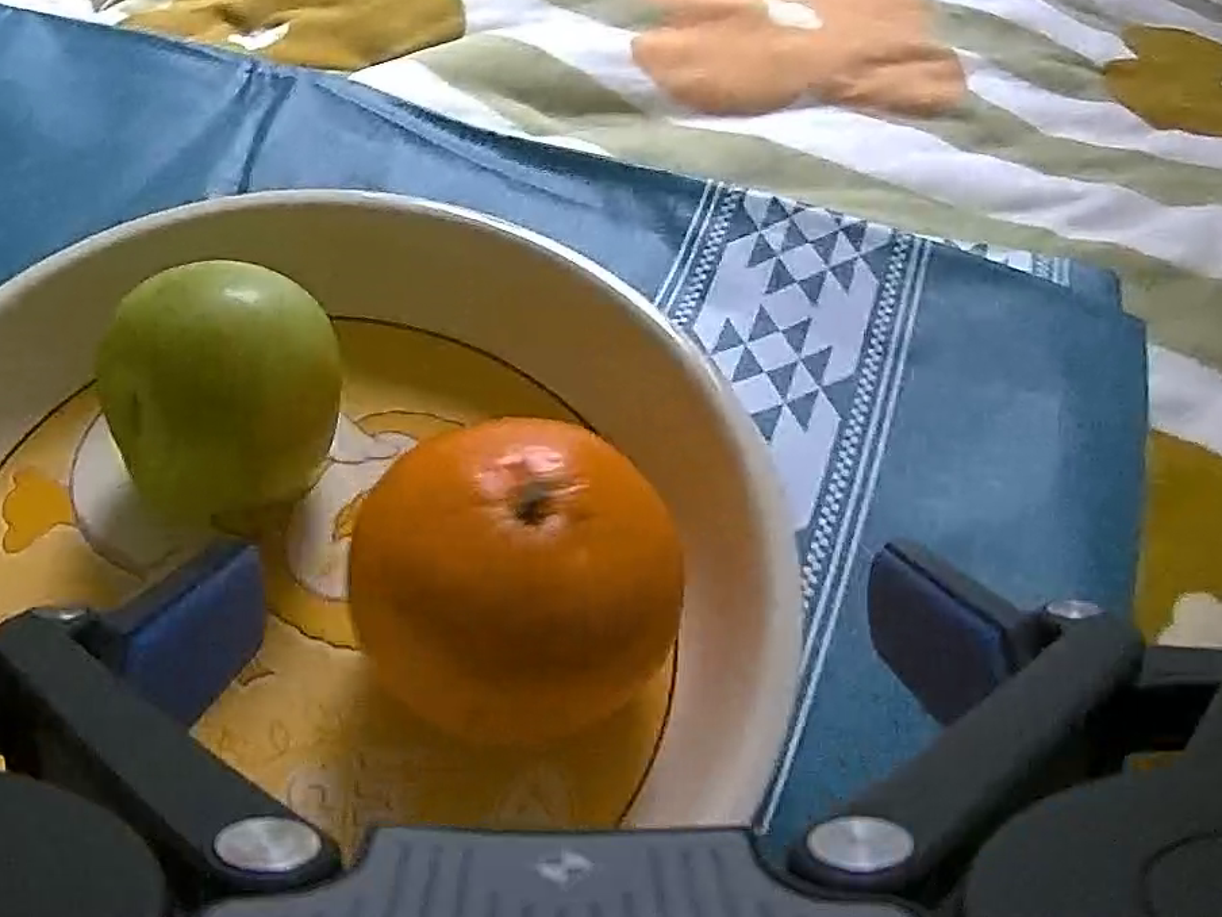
**Which way, leftward or rightward in the camera's view, must the green apple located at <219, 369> be slid to knock into the large orange located at <512, 553>?**
rightward

**Starting above the green apple, does the gripper need to move right in the image to reach the large orange located at <512, 553>?**
yes

